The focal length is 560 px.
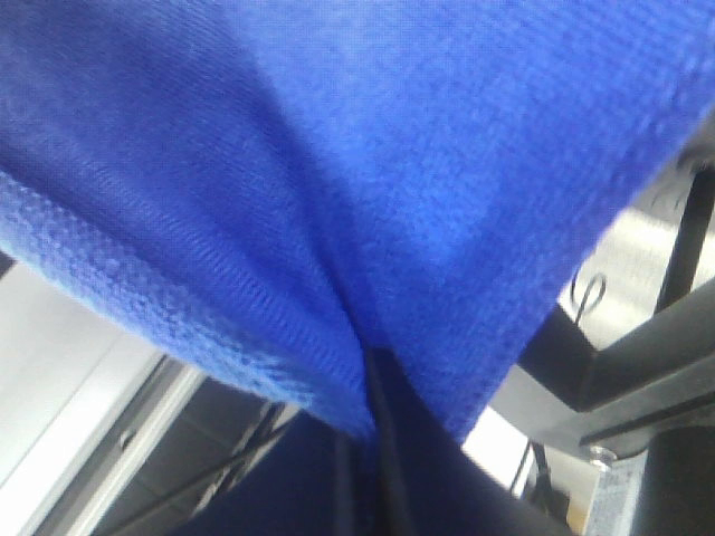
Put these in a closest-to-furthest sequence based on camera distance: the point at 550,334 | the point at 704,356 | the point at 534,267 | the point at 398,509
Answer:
the point at 398,509, the point at 534,267, the point at 704,356, the point at 550,334

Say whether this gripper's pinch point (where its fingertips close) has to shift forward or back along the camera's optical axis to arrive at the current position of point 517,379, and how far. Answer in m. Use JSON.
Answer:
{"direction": "forward", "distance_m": 0.083}

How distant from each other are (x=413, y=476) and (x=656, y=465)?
12.6 cm

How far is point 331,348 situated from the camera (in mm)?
106

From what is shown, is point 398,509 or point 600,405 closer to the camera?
point 398,509

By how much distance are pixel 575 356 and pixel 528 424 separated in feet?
0.15

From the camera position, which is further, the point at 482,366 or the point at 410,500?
the point at 482,366

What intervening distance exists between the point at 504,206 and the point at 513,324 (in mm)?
21

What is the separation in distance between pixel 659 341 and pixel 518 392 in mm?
62

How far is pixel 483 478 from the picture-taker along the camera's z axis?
0.239 ft

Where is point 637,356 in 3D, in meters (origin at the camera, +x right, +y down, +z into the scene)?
(0.085, 0.033, 0.171)

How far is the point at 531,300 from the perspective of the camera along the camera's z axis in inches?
3.92

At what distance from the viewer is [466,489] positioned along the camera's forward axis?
0.228 ft

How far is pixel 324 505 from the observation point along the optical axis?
0.07 metres

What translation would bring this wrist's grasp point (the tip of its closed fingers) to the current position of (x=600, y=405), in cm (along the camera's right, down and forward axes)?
(7.8, 1.9, 6.1)

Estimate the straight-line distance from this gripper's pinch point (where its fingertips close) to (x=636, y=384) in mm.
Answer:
93

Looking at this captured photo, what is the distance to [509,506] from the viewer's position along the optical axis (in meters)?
0.07

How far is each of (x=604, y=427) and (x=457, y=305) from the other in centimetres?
11.9

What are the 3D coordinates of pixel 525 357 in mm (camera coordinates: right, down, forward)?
(59, 38, 196)

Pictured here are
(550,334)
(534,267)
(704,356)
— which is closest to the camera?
(534,267)

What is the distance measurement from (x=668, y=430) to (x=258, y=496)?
0.14 m

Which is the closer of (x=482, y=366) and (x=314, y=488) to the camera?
(x=314, y=488)

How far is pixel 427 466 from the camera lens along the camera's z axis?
0.08 metres

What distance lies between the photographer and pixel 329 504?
0.07 m

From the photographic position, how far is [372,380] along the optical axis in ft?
0.34

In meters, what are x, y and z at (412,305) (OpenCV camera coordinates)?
(0.011, 0.011, 0.113)
